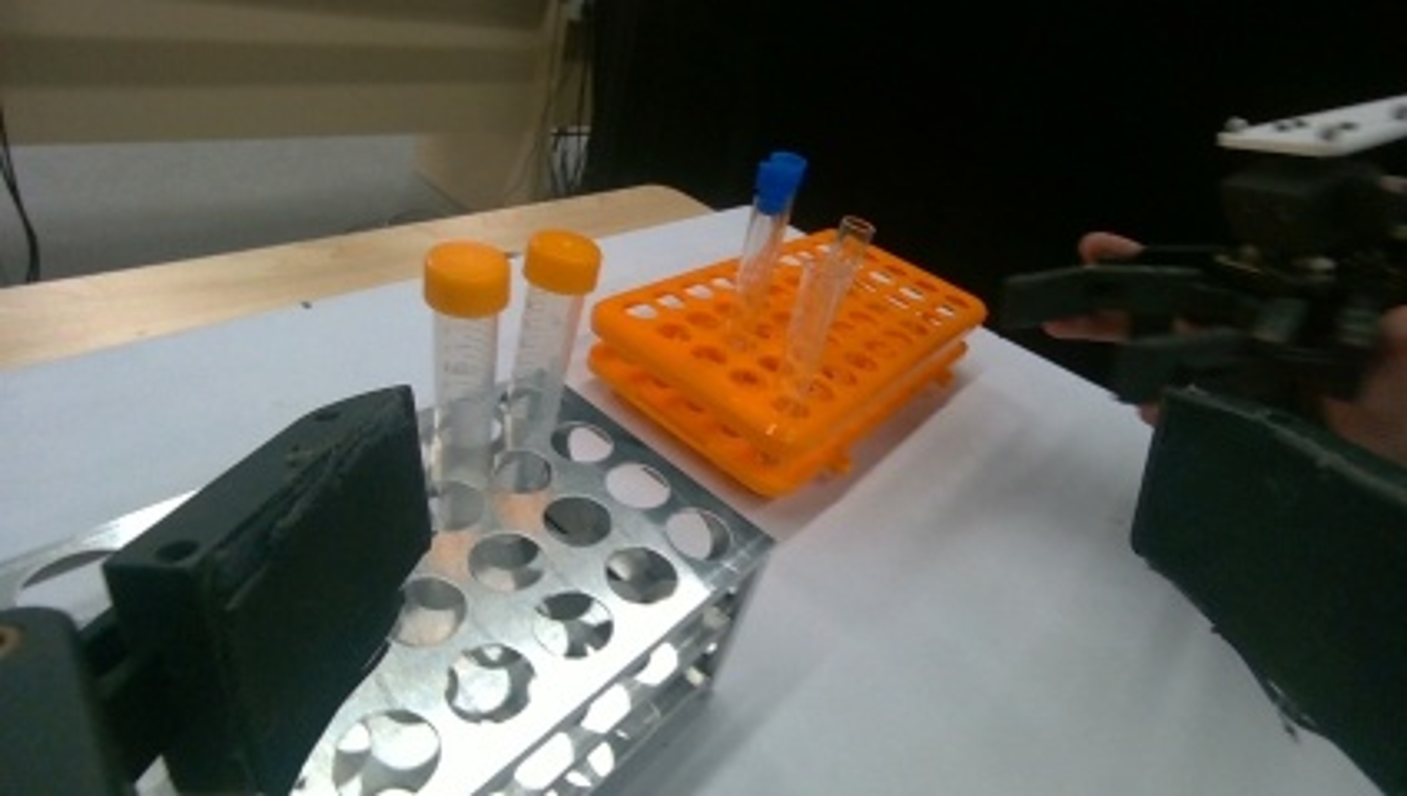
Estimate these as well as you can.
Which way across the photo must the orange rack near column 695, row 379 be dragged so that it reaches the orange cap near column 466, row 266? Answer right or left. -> Left.
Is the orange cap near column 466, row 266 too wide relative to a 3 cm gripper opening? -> No.
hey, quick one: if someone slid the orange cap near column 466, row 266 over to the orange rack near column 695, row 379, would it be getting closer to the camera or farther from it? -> Farther.
